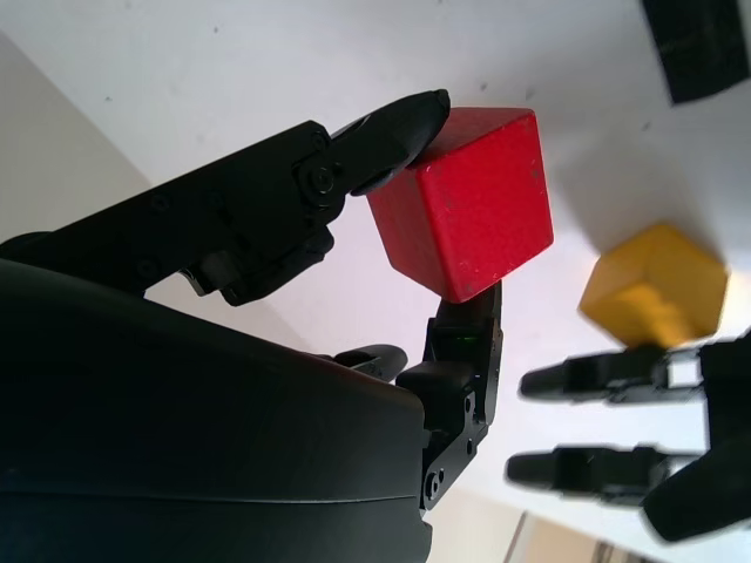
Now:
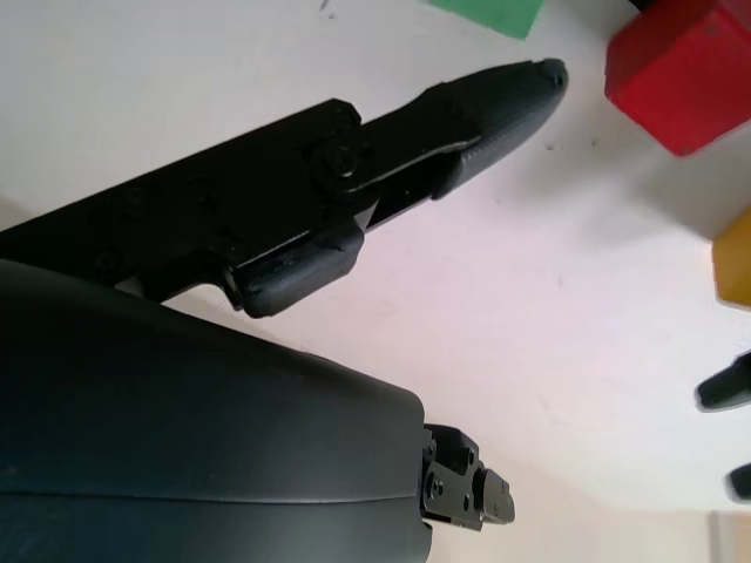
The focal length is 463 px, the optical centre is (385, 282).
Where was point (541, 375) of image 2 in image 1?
[412, 338]
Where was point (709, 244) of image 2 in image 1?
[597, 256]
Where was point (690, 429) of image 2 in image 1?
[525, 434]
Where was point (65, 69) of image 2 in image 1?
out of view
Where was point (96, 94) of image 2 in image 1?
out of view
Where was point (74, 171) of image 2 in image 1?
out of view
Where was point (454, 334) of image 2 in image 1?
[343, 266]
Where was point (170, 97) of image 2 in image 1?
out of view
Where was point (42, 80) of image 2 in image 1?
out of view
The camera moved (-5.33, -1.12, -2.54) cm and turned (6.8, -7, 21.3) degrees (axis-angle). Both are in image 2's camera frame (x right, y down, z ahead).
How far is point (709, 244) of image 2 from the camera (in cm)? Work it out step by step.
In image 1: (597, 256)
Lens distortion: small
Without the rotation = (597, 256) rotated by (-6.8, 7, -21.3) degrees = (650, 220)
Shift in x = 650 - 709 = -59 px
Pixels from centre = 650 - 385 = 265 px
Depth = (focal length * move right - pixels from centre * move ahead) / shift = (463 * (-5.33) - 265 * (-2.54)) / (-59) = (-2467.79 - (-673.1)) / (-59) = -1794.69 / (-59) = 30.4 cm
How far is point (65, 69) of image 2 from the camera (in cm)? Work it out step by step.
In image 1: out of view, so can't triangulate
Depth ≈ 35.2 cm
